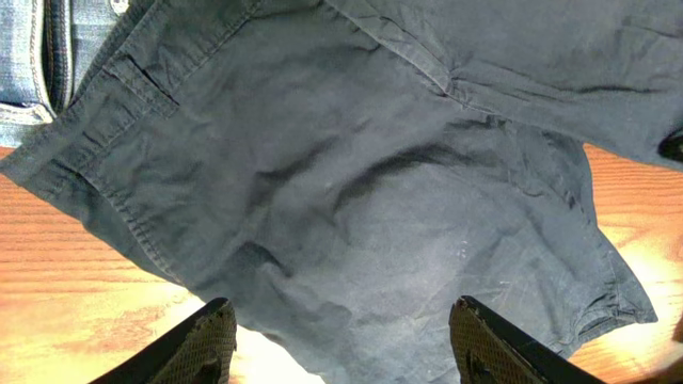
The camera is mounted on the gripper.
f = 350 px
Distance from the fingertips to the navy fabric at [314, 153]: 174 millimetres.
